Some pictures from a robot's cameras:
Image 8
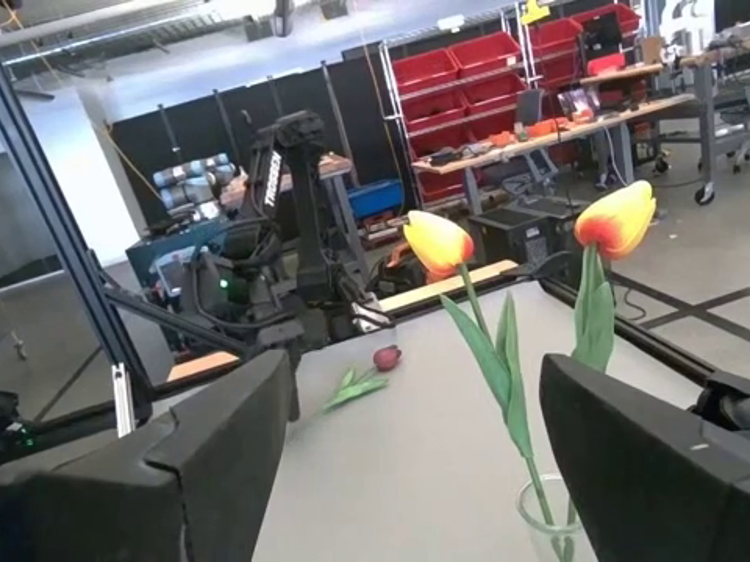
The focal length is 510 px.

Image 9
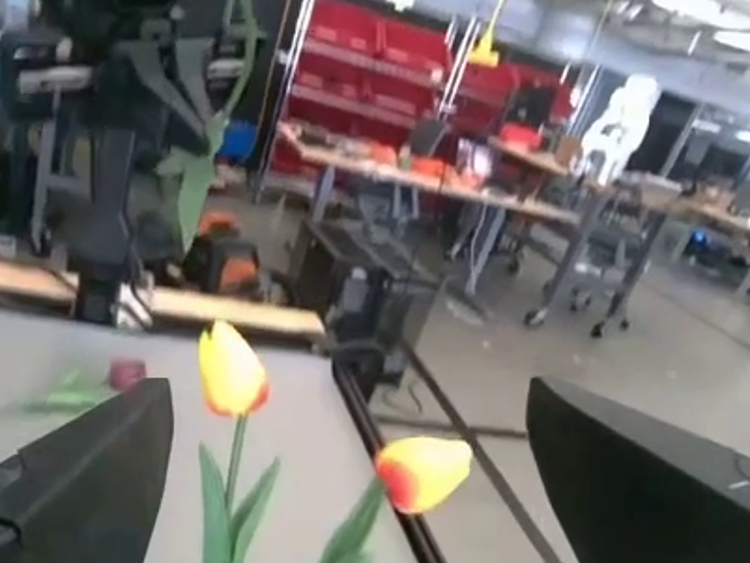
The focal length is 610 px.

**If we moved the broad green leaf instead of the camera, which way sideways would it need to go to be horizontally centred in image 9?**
right

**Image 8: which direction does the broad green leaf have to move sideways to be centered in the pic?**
left

